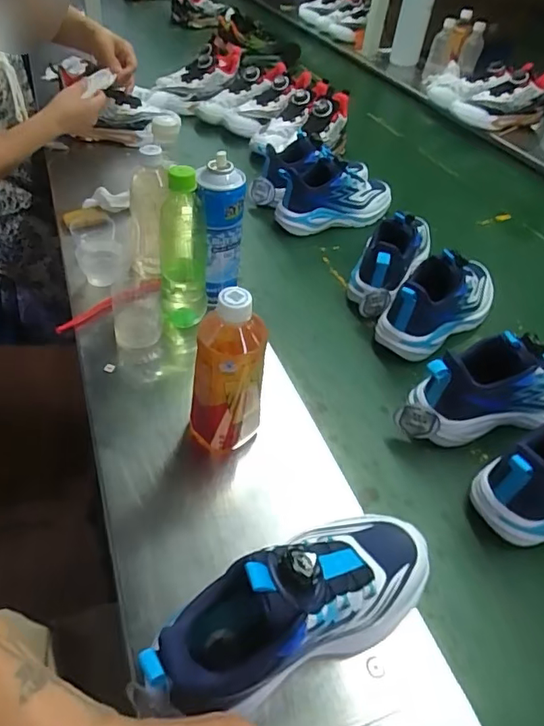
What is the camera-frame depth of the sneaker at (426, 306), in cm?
71.4
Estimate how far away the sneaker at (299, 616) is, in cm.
38.1
